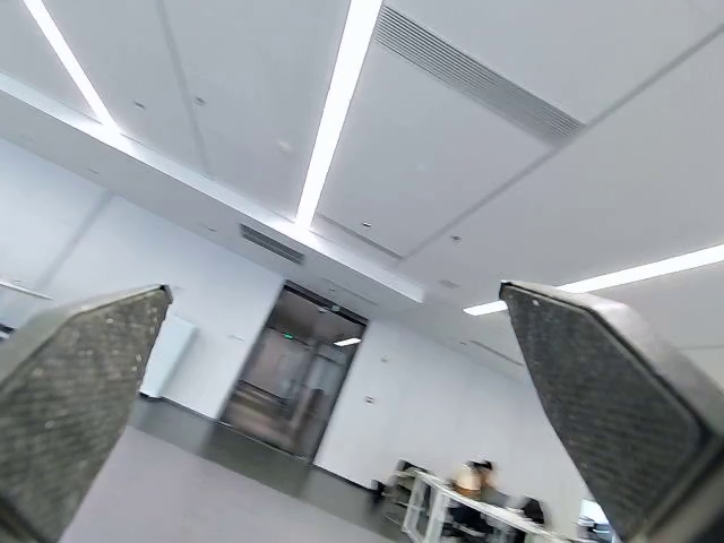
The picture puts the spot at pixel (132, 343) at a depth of 9 cm.
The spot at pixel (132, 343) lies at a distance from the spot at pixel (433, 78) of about 210 cm.
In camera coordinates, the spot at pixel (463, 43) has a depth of 159 cm.
